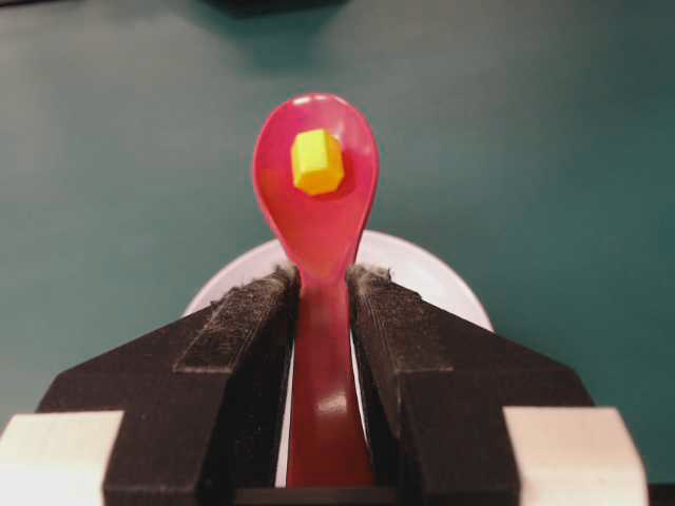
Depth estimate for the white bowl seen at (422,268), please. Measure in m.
About 0.345 meters.
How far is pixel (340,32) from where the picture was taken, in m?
About 0.542 meters.
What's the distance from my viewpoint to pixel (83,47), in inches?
About 21.8 inches.
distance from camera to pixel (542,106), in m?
About 0.477 meters.
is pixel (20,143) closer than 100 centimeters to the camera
Yes.
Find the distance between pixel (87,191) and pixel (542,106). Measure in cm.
About 31.8 centimeters.
